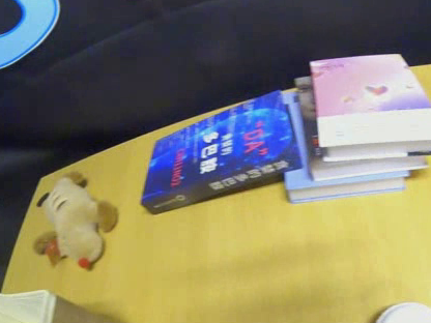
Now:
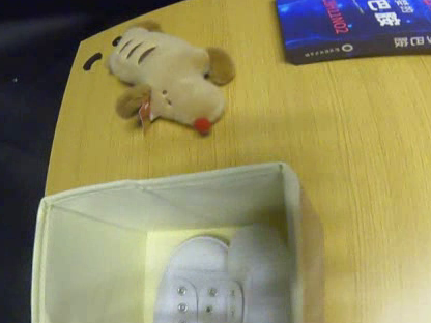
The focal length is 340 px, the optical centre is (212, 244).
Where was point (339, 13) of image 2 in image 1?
[180, 166]
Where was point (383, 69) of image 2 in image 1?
[210, 211]
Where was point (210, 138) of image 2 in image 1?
[93, 271]
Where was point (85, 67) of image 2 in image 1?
[38, 203]
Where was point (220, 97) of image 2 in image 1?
[96, 243]
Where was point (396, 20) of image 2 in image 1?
[214, 165]
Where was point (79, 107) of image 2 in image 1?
[28, 236]
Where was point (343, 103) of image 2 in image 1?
[173, 244]
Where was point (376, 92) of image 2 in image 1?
[198, 233]
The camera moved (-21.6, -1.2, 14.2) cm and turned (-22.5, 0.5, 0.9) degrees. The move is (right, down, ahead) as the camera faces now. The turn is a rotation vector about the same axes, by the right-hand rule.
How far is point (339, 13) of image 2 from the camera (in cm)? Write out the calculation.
Same point in image 1: (180, 166)
Lens distortion: too large to triangulate
Depth ~ 30.1 cm
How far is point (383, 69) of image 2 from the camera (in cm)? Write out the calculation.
Same point in image 1: (210, 211)
Lens distortion: too large to triangulate
Depth ~ 31.9 cm
